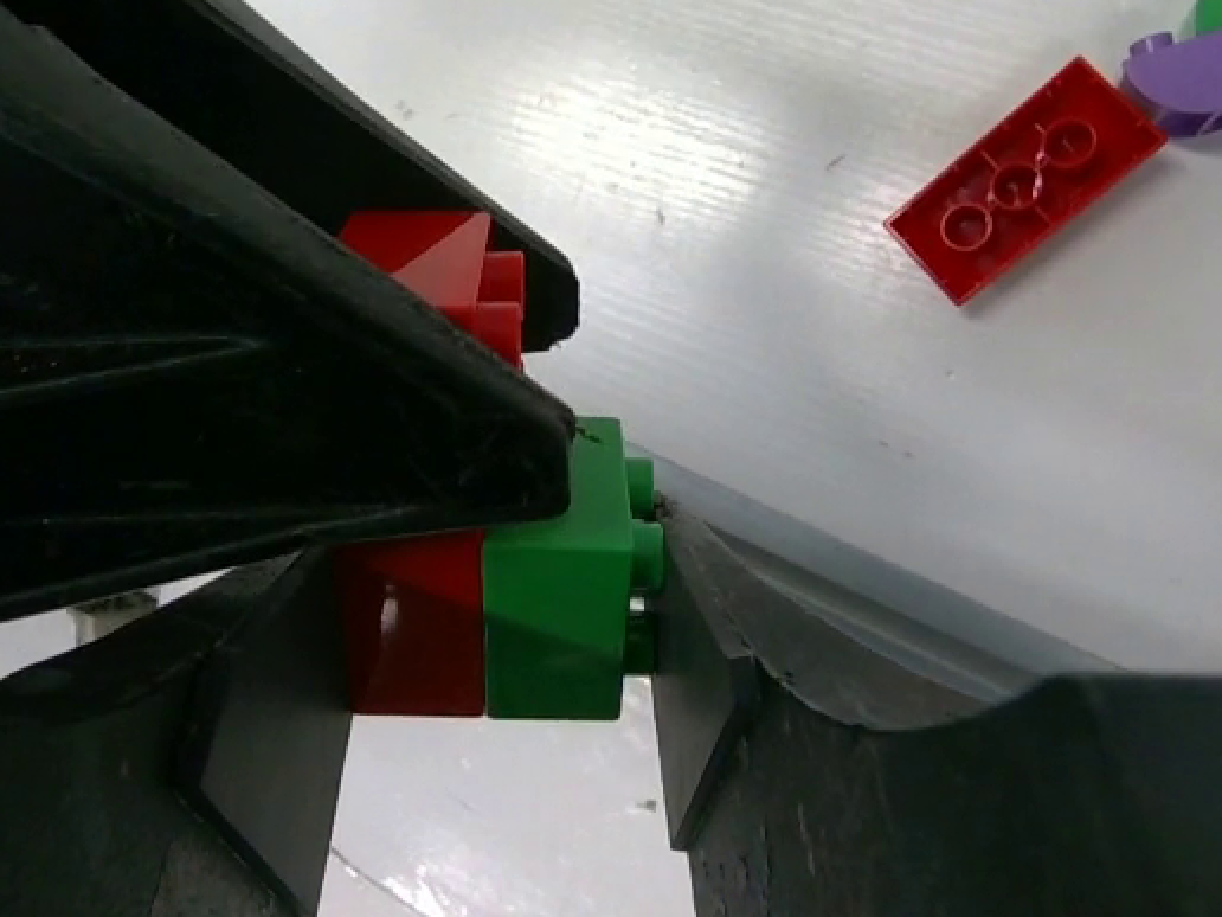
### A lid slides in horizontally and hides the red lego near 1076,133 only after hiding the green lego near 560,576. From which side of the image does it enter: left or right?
left

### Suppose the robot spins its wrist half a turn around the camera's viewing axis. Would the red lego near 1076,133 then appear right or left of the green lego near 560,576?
left

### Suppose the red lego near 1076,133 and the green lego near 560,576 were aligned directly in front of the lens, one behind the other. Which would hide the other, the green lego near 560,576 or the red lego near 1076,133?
the green lego

